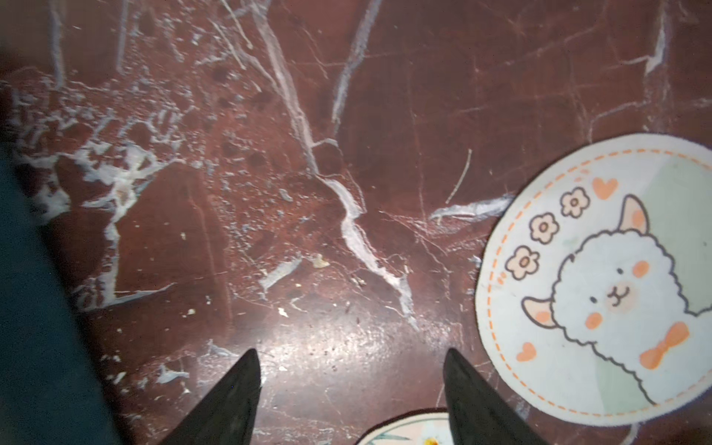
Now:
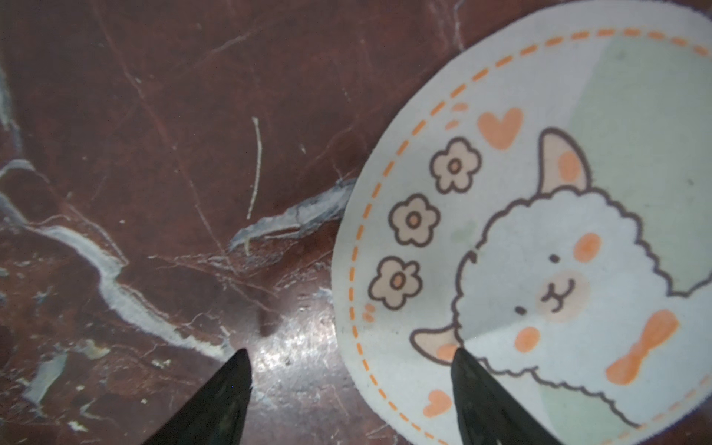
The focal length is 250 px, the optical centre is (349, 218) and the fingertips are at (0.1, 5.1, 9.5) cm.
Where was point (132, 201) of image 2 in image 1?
[384, 177]
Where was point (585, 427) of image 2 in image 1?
[620, 395]
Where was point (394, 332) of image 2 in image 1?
[513, 295]
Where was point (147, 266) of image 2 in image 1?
[376, 216]
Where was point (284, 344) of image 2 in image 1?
[440, 287]
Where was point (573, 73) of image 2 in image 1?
[648, 169]
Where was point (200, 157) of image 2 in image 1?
[432, 163]
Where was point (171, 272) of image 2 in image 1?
[389, 224]
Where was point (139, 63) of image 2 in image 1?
[419, 107]
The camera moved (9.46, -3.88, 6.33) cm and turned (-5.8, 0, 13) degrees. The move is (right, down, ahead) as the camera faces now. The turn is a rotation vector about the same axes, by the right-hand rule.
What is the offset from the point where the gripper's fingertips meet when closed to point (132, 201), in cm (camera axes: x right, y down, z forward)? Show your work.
Same point in image 1: (384, 177)
Lens distortion: small
Without the rotation = (384, 177) rotated by (5.8, 0, -13) degrees = (372, 144)
Disparity in x = 372 − 132 = 240 px
Pixels from centre = 372 − 349 = 23 px
Depth = (focal length × move right − pixels from centre × move ahead) / disparity = (250 × 9.46 − 23 × 6.33) / 240 = (2365 − 145.59) / 240 = 2219.41 / 240 = 9.2 cm
Right of the camera = (x − centre x) × depth / focal length = (132 − 349) × 9.2 / 250 = -8.0 cm
Down from the camera = (y − centre y) × depth / focal length = (201 − 218) × 9.2 / 250 = -0.6 cm
From the fingertips = (right, down, depth) − fingertips = (-8.0, -0.6, 9.2) − (0.1, 5.1, 9.5) = (-8.1, -5.7, -0.3) cm
Would closing now pinch that exact spot? no
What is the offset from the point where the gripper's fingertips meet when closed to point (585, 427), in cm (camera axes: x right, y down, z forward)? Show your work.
Same point in image 1: (620, 395)
Lens distortion: small
Without the rotation = (620, 395) rotated by (5.8, 0, -13) degrees = (635, 299)
Disparity in y = 299 − 427 = -128 px
Pixels from centre = 299 − 218 = 81 px
Depth = (focal length × move down − pixels from centre × move ahead) / disparity = (250 × (-3.88) − 81 × 6.33) / (-128) = (-970 − 512.73) / (-128) = -1482.73 / (-128) = 11.6 cm
Right of the camera ≈ 11.0 cm
Down from the camera ≈ 9.0 cm
From the fingertips = (right, down, depth) − fingertips = (11.0, 9.0, 11.6) − (0.1, 5.1, 9.5) = (10.9, 3.9, 2.1) cm
Would closing now pinch that exact spot? no
